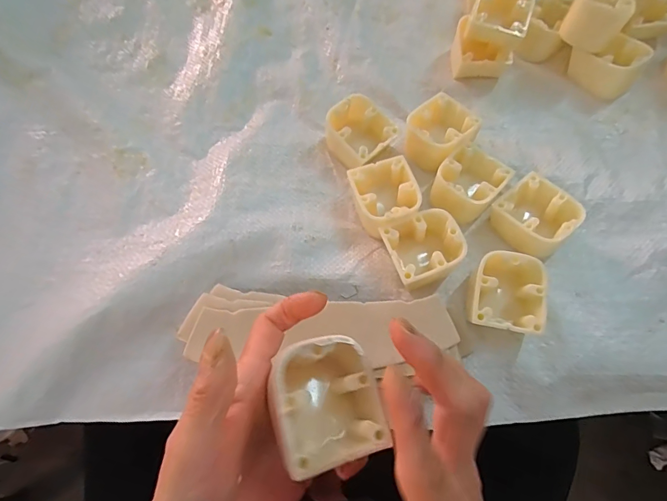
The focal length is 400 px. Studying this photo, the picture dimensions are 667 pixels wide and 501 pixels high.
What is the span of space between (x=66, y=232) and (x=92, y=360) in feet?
0.38

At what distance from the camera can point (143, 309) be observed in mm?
298

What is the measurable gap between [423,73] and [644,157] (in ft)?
0.71

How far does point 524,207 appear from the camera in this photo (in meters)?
0.34

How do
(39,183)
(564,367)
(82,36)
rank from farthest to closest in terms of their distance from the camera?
(82,36), (39,183), (564,367)

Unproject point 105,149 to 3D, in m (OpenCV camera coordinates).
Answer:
(-0.211, -0.093, 0.366)

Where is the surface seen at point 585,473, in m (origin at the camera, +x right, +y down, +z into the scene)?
(0.556, 0.491, 0.871)

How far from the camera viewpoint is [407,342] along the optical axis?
6.90 inches

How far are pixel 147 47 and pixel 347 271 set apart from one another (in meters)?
0.34

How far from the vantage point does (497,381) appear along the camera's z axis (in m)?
0.29

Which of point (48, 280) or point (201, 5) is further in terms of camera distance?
point (201, 5)

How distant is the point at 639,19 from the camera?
39.2 centimetres

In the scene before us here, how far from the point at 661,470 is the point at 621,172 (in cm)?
90.6

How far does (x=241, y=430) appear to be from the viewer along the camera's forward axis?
19.1cm

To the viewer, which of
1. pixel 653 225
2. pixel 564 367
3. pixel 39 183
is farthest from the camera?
pixel 39 183

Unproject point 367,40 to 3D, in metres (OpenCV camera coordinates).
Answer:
(0.036, -0.222, 0.418)

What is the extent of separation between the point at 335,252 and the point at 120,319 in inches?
6.67

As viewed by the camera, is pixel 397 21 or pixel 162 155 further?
pixel 397 21

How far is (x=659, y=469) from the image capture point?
88.1 cm

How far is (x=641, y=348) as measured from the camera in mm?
292

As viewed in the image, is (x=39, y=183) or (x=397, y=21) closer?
(x=39, y=183)

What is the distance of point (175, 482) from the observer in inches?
6.45

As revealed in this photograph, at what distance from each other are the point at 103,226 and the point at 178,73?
0.591 ft
